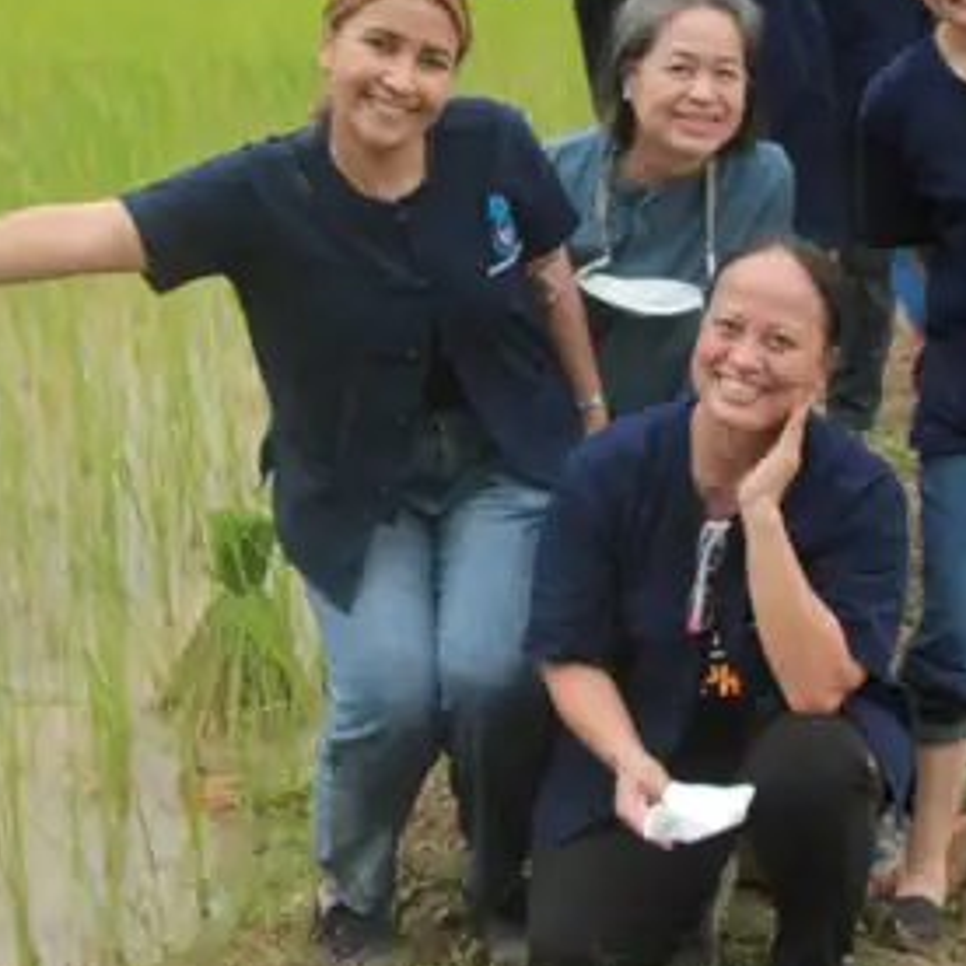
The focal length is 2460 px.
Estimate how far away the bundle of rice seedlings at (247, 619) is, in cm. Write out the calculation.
Endpoints: (264, 510), (204, 733)
Physical size ~ 38.4 cm
Apparent size = sqrt((264 - 204)**2 + (733 - 510)**2) = 231 px
Distance from the camera = focal length * physical size / apparent size = 2460 * 38.4 / 231 = 408.9 cm
